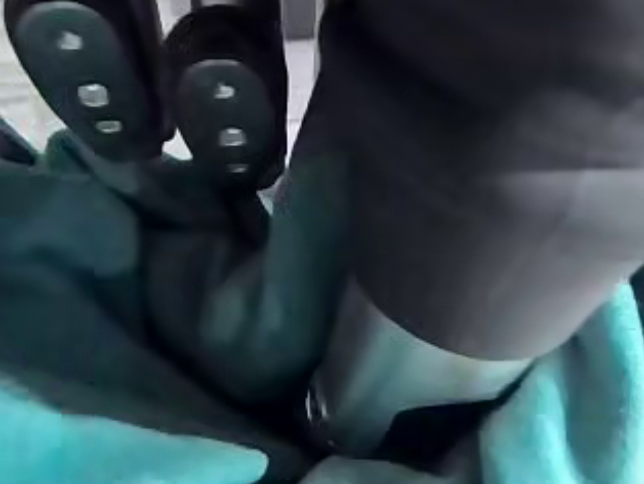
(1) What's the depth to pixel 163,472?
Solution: Approx. 0.076 m.
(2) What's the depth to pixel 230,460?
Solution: Approx. 0.080 m.
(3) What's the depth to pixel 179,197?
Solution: Approx. 0.117 m.
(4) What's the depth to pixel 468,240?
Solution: Approx. 0.072 m.
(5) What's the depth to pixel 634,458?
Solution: Approx. 0.075 m.
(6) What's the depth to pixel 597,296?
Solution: Approx. 0.076 m.
